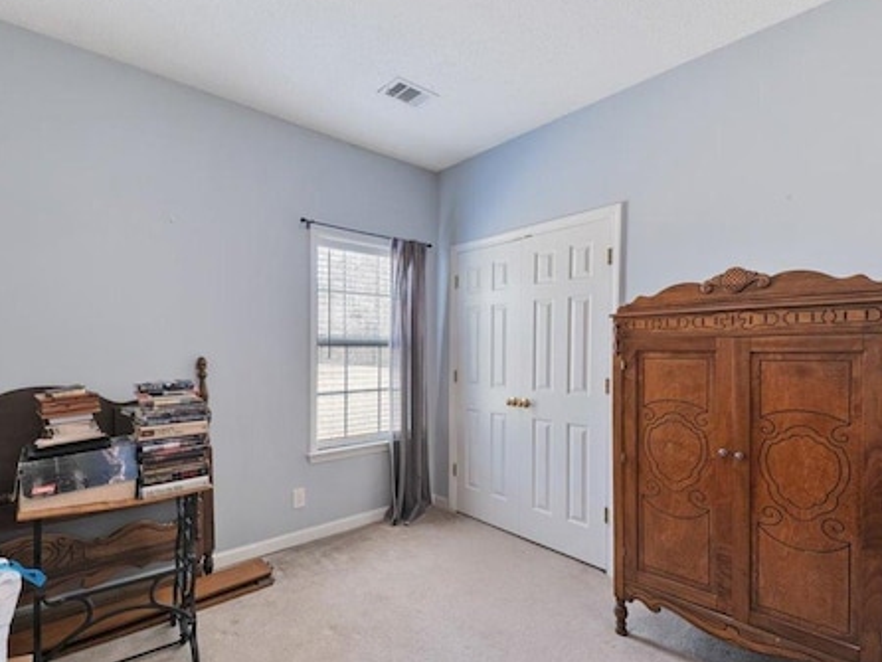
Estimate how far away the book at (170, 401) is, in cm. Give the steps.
Edge pixels: (136, 402), (202, 398)
Physical size ~ 30.0 cm
Size in the image = sqrt((202 - 136)**2 + (402 - 398)**2) = 66 px
Focal length ~ 490 px
Depth = focal length * physical size / size in the image = 490 * 30.0 / 66 = 222.7 cm
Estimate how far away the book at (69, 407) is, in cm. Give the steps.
Edge pixels: (39, 407), (101, 407)
Physical size ~ 27.1 cm
Size in the image = 101 - 39 = 62 px
Depth = focal length * physical size / size in the image = 490 * 27.1 / 62 = 214.2 cm
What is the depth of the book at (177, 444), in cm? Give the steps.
Edge pixels: (138, 447), (210, 444)
Physical size ~ 31.6 cm
Size in the image = sqrt((210 - 138)**2 + (447 - 444)**2) = 72 px
Depth = focal length * physical size / size in the image = 490 * 31.6 / 72 = 215.1 cm
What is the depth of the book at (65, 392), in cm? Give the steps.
Edge pixels: (36, 398), (94, 394)
Physical size ~ 26.6 cm
Size in the image = sqrt((94 - 36)**2 + (398 - 394)**2) = 58 px
Depth = focal length * physical size / size in the image = 490 * 26.6 / 58 = 224.7 cm
